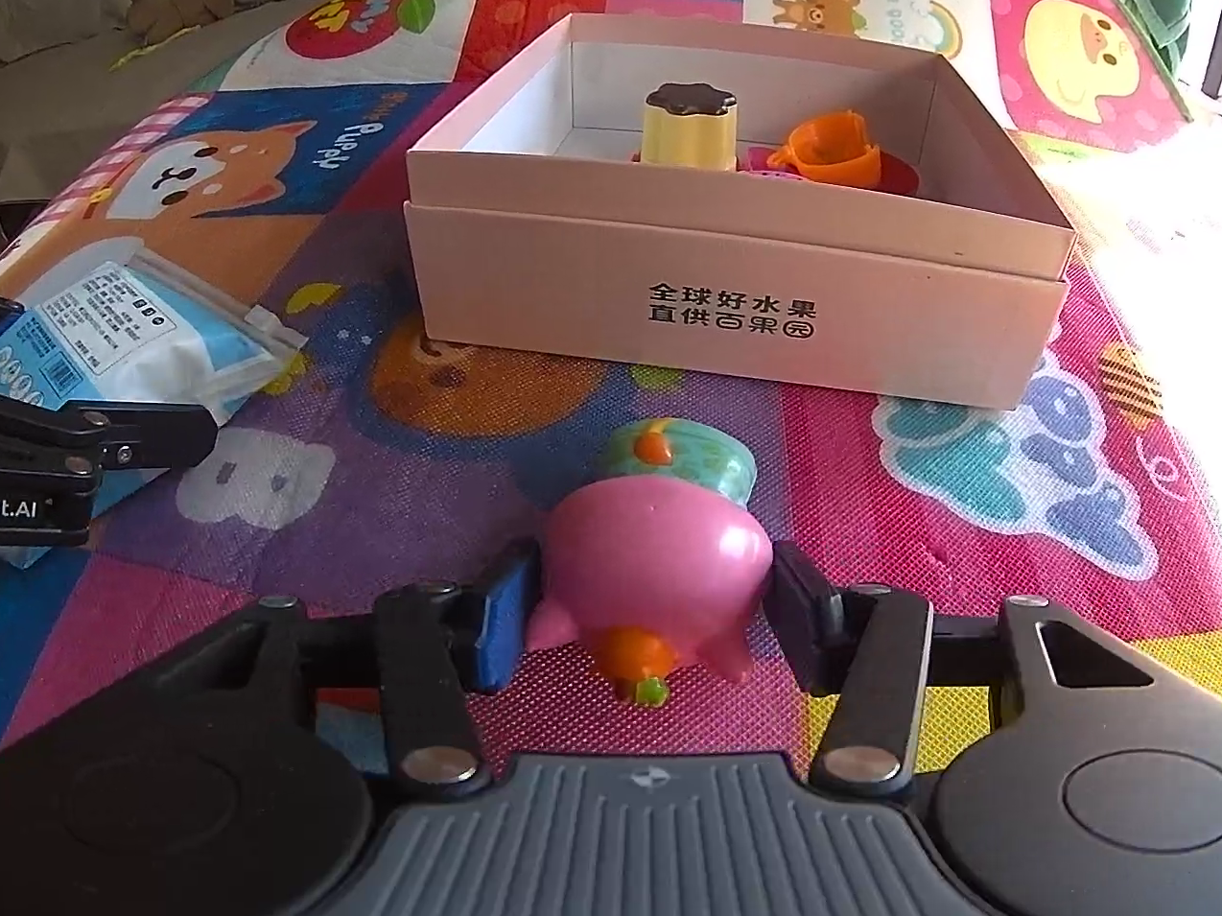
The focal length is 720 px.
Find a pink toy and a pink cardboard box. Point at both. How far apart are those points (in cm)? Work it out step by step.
Pink toy: at (655, 580), depth ≈ 11.4 cm
Pink cardboard box: at (717, 312), depth ≈ 20.8 cm
Difference in the image plane ≈ 5.7 cm
Depth difference = 20.8 - 11.4 = 9.4 cm
Total distance = sqrt(difference in the image plane^2 + depth difference^2) = sqrt(5.7^2 + 9.4^2) = 11.0 cm
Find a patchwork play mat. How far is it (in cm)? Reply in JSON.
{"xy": [976, 465], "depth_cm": 20.1}
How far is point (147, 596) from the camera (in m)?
0.152
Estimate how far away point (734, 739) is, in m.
0.139
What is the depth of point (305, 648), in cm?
8.0
